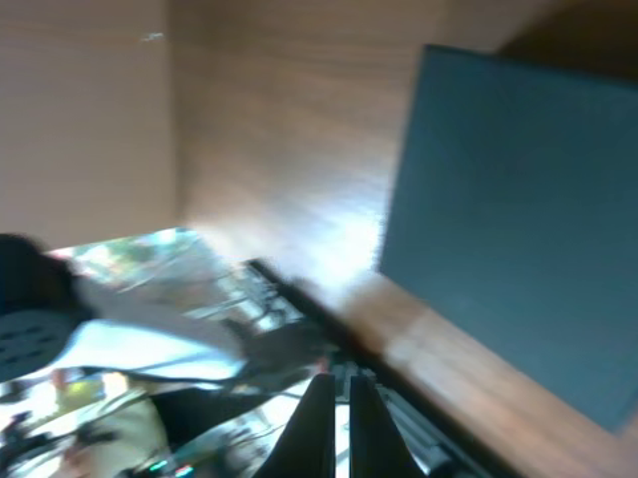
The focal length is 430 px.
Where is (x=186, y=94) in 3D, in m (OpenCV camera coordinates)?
(-0.252, -0.276, 0.836)

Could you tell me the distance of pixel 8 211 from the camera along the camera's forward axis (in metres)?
0.790

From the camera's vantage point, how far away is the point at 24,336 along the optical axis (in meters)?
0.293

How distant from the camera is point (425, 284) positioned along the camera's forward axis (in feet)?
1.080

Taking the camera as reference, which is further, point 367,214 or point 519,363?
point 367,214

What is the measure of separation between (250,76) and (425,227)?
0.435 metres

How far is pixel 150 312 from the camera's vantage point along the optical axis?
41.3cm

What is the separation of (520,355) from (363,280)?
260 mm

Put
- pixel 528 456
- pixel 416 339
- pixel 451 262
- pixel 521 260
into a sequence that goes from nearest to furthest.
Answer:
pixel 521 260, pixel 451 262, pixel 528 456, pixel 416 339

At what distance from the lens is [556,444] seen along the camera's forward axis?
0.357m

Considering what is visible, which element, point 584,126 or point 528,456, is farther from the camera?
point 528,456

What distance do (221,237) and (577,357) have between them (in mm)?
683

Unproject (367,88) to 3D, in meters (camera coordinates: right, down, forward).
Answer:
(0.052, -0.160, 0.455)

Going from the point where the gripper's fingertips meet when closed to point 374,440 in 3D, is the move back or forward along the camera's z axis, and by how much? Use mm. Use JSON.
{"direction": "back", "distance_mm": 31}

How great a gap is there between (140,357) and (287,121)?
13.65 inches

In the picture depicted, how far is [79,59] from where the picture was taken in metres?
0.766

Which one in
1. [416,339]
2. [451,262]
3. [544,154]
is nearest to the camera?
[544,154]

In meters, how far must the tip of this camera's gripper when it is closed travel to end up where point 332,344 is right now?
0.489

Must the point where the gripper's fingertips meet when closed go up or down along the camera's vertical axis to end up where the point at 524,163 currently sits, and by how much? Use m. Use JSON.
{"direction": "up", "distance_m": 0.079}

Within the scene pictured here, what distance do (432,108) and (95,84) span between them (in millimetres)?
718

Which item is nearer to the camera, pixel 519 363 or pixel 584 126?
pixel 584 126

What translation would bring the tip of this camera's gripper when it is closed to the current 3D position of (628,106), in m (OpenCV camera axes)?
(0.147, -0.099, 0.107)

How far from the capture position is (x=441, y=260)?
31.3 centimetres

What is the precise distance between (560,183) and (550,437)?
24.7 cm

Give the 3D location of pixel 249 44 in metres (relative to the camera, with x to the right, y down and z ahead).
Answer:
(-0.100, -0.282, 0.627)

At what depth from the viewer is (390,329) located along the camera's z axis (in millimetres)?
501

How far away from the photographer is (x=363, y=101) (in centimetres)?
46.2
